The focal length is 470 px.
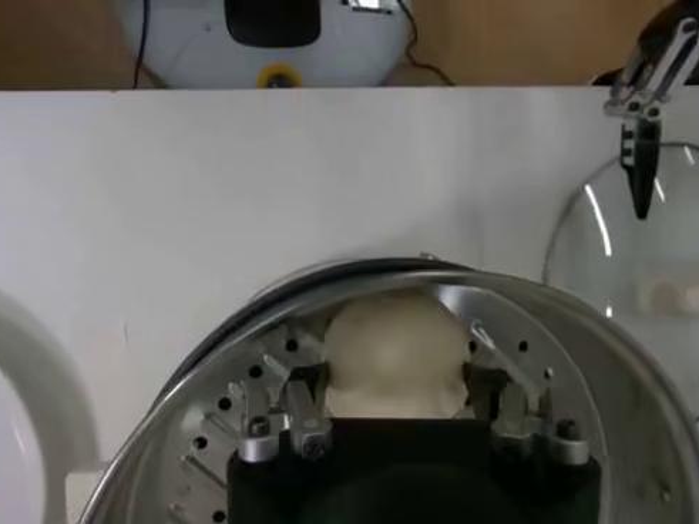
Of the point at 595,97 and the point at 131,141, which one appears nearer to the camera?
the point at 131,141

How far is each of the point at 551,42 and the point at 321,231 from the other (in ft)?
3.51

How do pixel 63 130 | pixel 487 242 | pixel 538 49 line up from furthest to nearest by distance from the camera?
1. pixel 538 49
2. pixel 487 242
3. pixel 63 130

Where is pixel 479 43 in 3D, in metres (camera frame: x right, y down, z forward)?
(0.319, -0.535, 1.124)

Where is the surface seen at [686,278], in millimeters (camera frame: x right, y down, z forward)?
(338, 16, 445)

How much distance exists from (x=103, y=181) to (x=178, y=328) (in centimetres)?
12.6

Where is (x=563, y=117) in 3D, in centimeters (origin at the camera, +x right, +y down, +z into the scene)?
(20.3, -13.7, 42.9)

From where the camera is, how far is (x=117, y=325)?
370 mm

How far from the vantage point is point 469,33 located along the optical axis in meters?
1.12

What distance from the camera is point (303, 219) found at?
0.39m

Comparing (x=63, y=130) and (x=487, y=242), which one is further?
(x=487, y=242)

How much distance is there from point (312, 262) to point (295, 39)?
2.118 ft

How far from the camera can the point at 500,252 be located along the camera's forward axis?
16.56 inches

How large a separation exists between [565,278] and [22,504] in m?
0.47

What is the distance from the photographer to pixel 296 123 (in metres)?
0.39

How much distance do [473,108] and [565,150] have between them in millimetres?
100

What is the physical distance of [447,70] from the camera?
3.642ft

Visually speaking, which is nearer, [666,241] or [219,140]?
[219,140]

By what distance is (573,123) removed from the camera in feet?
1.42

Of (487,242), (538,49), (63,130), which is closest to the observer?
(63,130)

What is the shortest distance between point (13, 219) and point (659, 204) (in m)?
0.57

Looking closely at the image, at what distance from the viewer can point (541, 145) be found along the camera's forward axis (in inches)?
16.80

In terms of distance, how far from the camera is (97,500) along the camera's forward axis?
0.20 m
